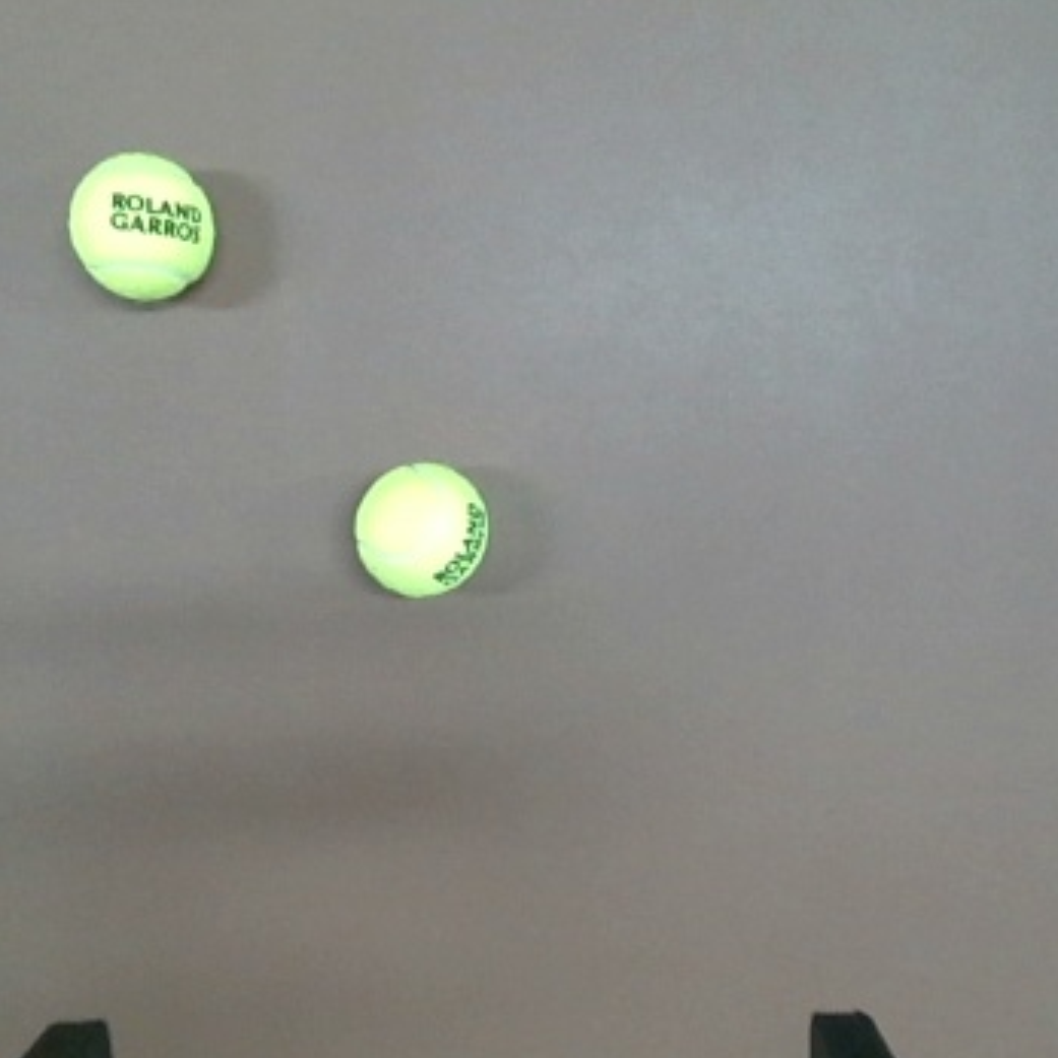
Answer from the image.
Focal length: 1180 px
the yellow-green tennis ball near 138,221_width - 6.5 cm.
